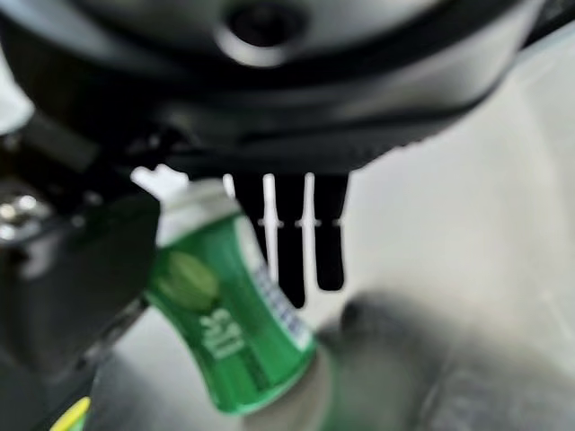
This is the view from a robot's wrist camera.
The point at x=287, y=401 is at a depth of 96mm.
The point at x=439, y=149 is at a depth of 149mm.
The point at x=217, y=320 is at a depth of 92mm.
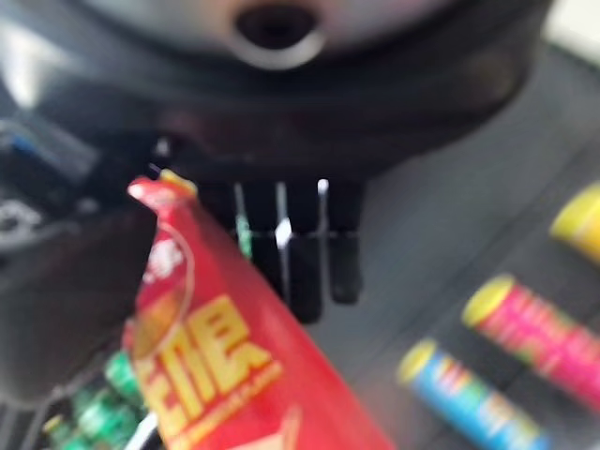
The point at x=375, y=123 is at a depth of 63mm.
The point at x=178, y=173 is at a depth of 70mm.
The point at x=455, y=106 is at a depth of 62mm.
